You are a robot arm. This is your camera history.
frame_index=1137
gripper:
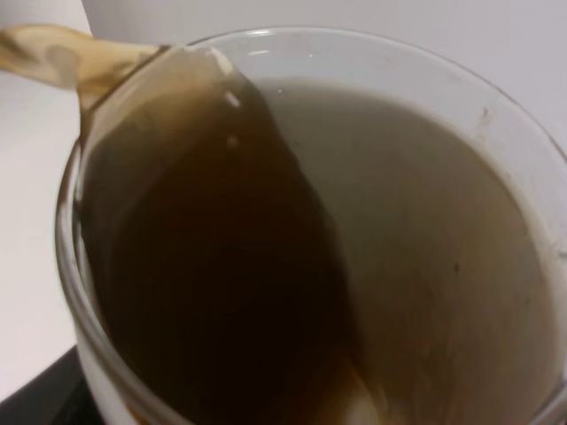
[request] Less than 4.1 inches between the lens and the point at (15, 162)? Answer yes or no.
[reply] no
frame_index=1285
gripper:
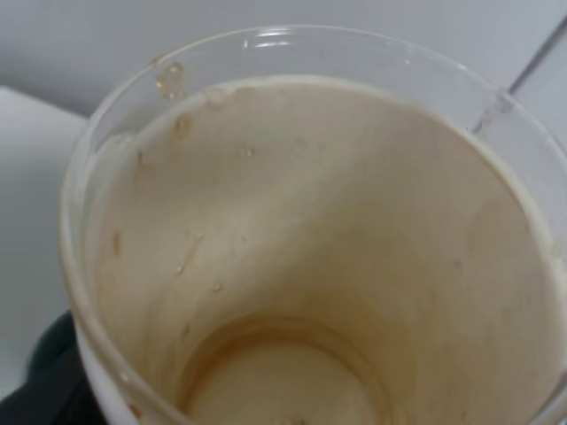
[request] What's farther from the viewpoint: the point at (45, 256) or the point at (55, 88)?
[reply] the point at (55, 88)
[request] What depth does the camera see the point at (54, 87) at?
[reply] roughly 15 inches
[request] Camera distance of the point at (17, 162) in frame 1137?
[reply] roughly 9 inches
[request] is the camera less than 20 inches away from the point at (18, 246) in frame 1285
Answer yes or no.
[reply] yes
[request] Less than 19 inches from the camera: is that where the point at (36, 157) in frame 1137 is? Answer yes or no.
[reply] yes
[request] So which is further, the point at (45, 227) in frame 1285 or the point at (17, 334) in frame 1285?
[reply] the point at (45, 227) in frame 1285
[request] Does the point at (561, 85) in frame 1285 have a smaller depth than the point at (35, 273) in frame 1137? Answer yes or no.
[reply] no
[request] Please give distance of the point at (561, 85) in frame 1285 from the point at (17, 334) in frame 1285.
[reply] roughly 13 inches
